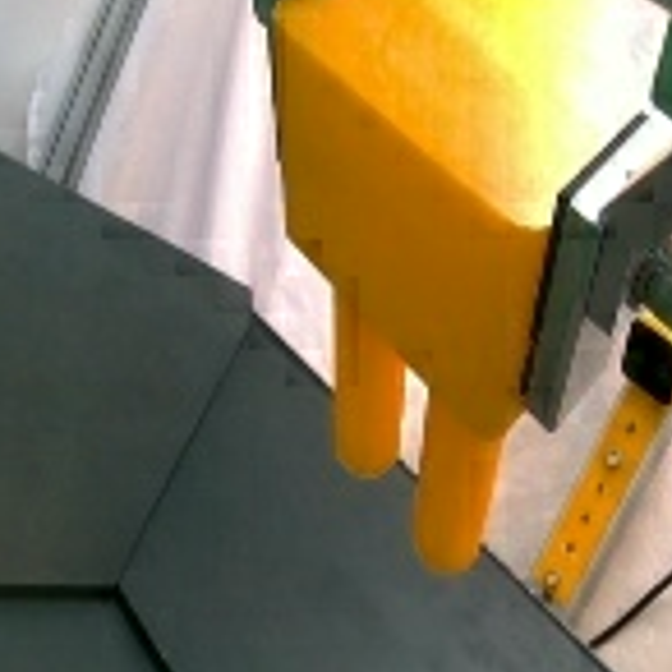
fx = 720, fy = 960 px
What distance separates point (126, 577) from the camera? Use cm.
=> 49.4 centimetres.
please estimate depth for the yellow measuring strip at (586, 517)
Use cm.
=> 51.8 centimetres.
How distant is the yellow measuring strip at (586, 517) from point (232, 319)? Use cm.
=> 31.6 centimetres.
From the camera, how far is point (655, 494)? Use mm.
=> 533 millimetres.
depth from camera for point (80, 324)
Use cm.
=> 50.1 centimetres.
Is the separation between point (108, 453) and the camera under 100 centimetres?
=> Yes.
